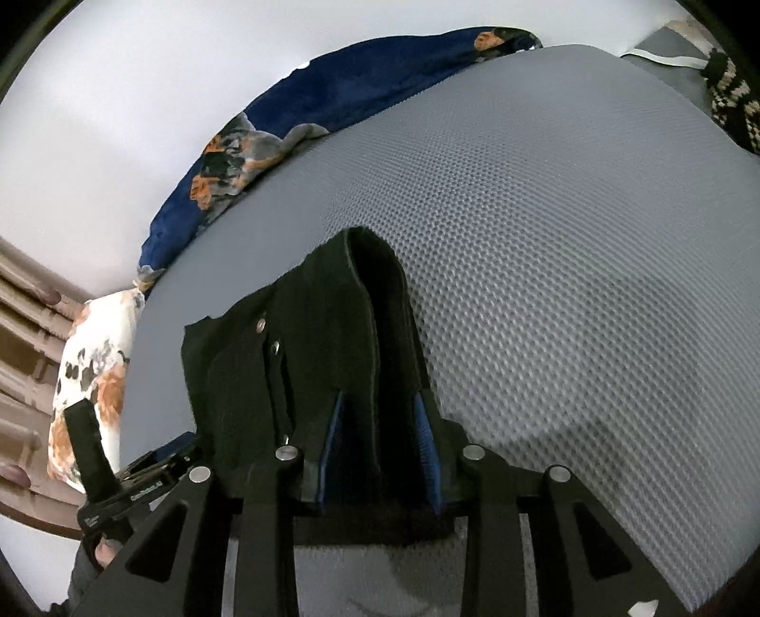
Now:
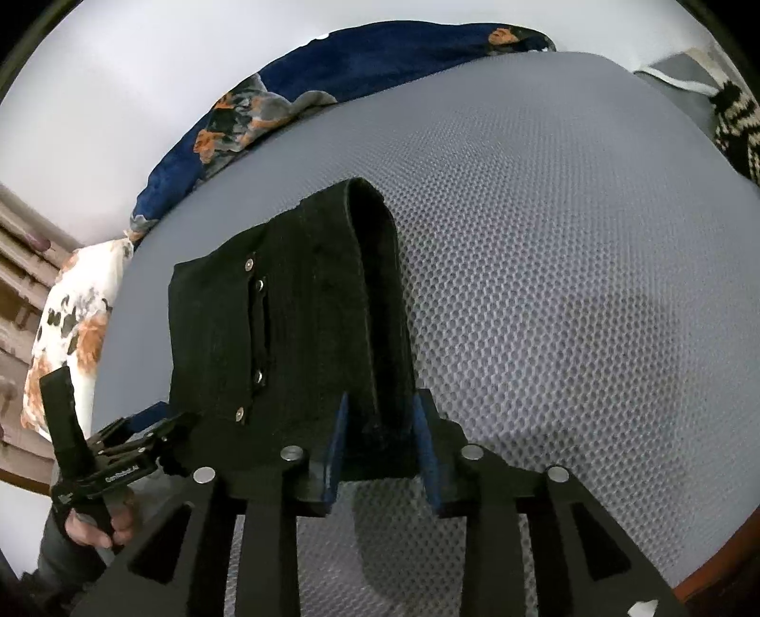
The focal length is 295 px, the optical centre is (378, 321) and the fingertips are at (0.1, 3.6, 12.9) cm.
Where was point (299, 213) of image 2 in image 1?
[305, 271]
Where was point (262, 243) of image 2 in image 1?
[272, 303]
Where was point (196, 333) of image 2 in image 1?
[213, 399]
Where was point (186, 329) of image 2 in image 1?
[204, 395]
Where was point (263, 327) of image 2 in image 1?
[283, 393]
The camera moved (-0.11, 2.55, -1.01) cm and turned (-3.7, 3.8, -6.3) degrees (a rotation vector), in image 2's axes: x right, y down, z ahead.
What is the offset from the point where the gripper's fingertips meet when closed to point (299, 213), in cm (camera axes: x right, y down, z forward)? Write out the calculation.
Same point in image 1: (305, 271)
Lens distortion: too large to triangulate
Depth ≈ 18.0 cm
Right of the camera ≈ -5.2 cm
Down from the camera ≈ -7.1 cm
From the fingertips = (right, down, depth) − fingertips = (-5.2, -7.1, 18.0) − (0.1, 3.6, 12.9) = (-5.3, -10.7, 5.1) cm
Between the fingers? no
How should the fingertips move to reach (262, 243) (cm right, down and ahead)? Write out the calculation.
Same point in image 1: (272, 303)
Lens distortion: too large to triangulate
Depth ≈ 19.8 cm
Right of the camera ≈ -8.5 cm
Down from the camera ≈ -5.7 cm
From the fingertips = (right, down, depth) − fingertips = (-8.5, -5.7, 19.8) − (0.1, 3.6, 12.9) = (-8.6, -9.3, 6.9) cm
Between the fingers? no
